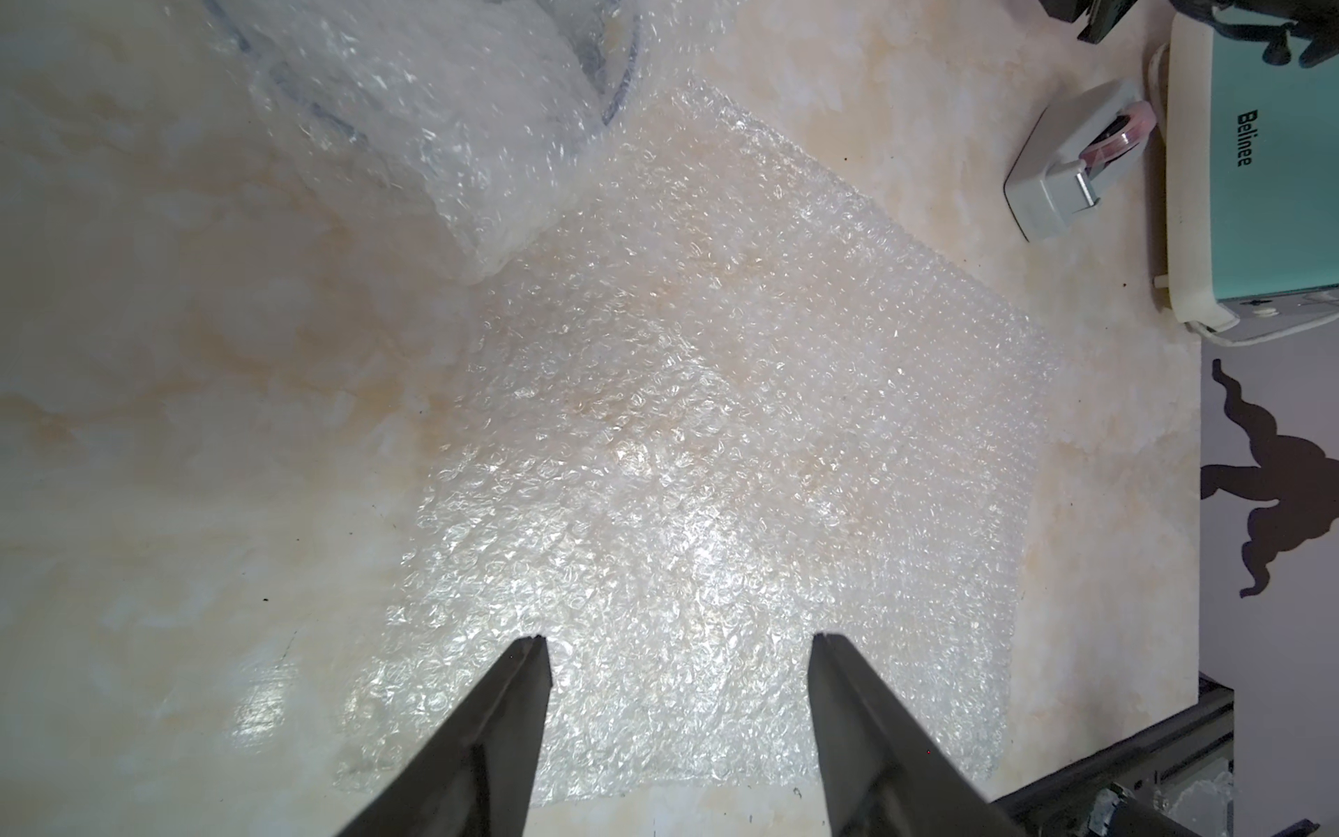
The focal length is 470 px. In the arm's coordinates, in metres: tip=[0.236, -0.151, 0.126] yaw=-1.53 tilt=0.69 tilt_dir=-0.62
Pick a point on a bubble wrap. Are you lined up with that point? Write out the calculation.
Bubble wrap: pixel (725, 436)
Spot straight below the gripper: (553, 553)
Gap right in the image ≈ 0.083 m
Gap up in the image ≈ 0.046 m
Image right, in the arm's axes = (cos(yaw), sin(yaw)) = (cos(-1.53), sin(-1.53)) = (0.041, -0.999)
Image up, in the arm's axes = (-sin(yaw), cos(yaw)) = (0.999, 0.041)
Move = gap right × image right + gap up × image up = 0.083 × (0.041, -0.999) + 0.046 × (0.999, 0.041) = (0.049, -0.081) m
Goal = tip + move = (0.236, -0.151) + (0.049, -0.081) = (0.285, -0.232) m
Length of the move = √(0.049² + (-0.081)²) = 0.095 m
Lined up (within 0.02 m)? 0.095 ≥ 0.02, so no
